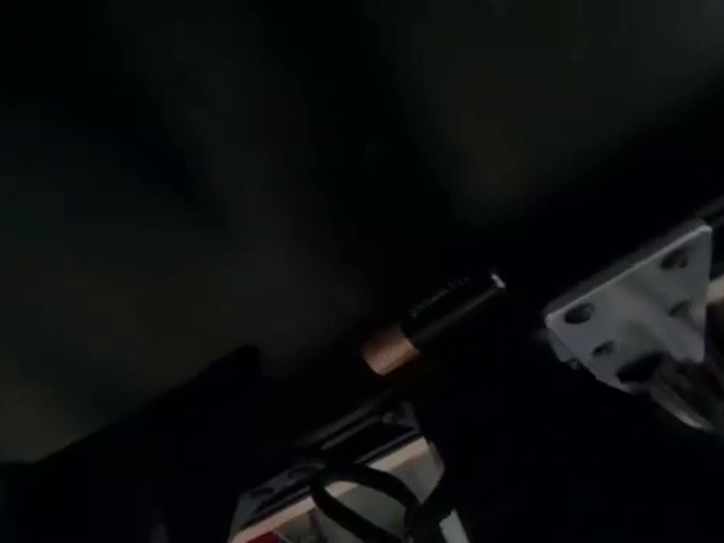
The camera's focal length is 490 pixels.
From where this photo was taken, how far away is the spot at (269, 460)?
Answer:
The camera is 172mm from the spot at (269, 460).
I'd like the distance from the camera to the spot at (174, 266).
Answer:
Roughly 113mm.
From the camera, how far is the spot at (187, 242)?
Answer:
109mm.
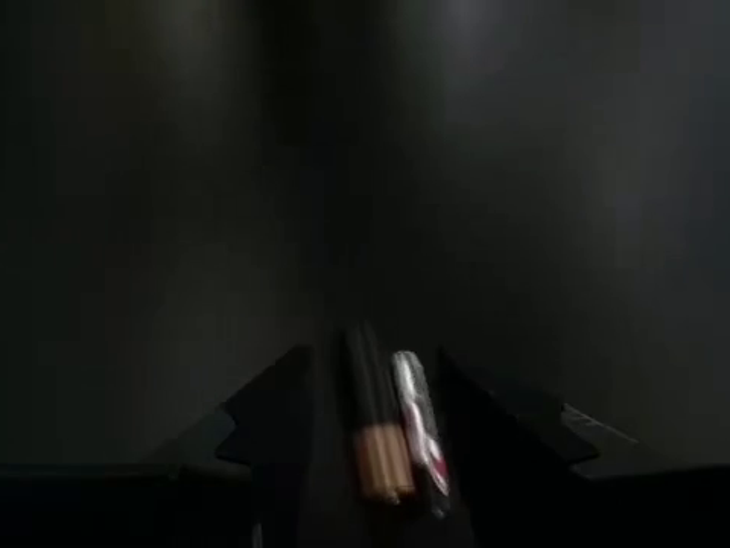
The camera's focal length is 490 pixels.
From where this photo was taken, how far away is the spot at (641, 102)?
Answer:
The camera is 255mm from the spot at (641, 102).
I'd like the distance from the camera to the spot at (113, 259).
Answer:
Roughly 163mm.
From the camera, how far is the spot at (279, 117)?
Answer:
213mm.
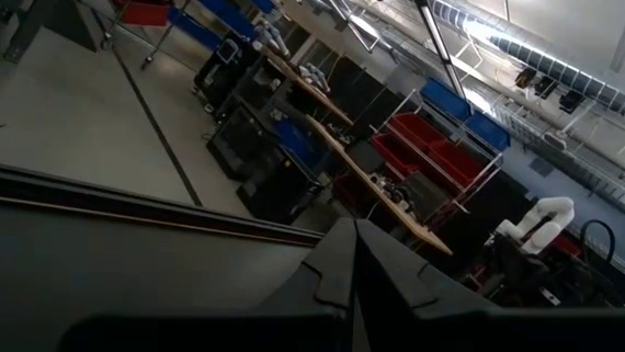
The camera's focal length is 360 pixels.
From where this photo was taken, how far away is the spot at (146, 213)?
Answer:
The camera is 423mm from the spot at (146, 213).
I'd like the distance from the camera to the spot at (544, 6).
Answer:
Roughly 3013mm.
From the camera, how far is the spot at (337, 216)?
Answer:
3753mm.
